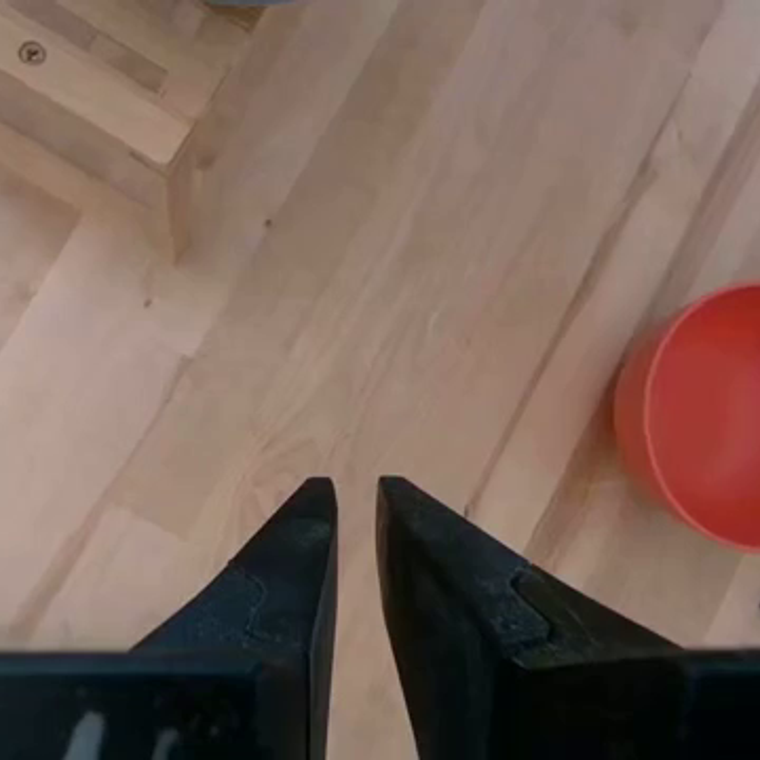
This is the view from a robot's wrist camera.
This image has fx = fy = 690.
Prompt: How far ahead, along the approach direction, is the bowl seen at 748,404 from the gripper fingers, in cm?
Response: 30.9 centimetres

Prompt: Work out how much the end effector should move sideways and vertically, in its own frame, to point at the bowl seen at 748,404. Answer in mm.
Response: right by 275 millimetres, then down by 103 millimetres

